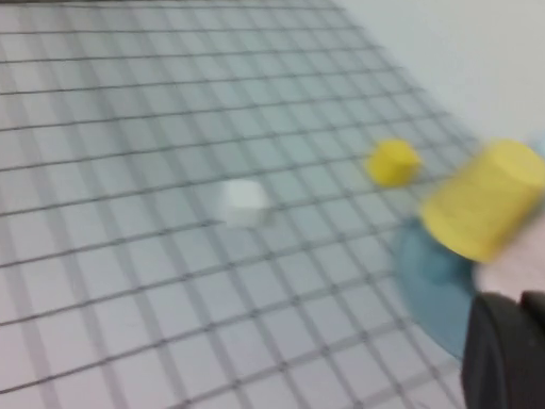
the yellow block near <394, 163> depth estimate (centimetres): 64
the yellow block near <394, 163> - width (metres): 0.05
